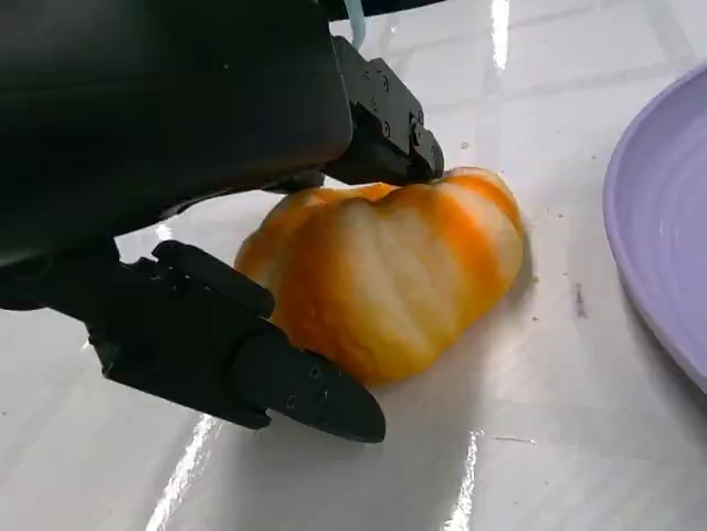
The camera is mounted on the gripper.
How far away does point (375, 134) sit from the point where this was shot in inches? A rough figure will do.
5
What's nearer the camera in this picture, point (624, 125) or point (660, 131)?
point (660, 131)
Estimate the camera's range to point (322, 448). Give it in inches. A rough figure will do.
5
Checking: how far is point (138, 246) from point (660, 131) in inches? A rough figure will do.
10
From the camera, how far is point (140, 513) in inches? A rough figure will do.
6
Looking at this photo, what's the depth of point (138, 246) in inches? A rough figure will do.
10
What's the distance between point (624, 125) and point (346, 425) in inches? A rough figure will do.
7
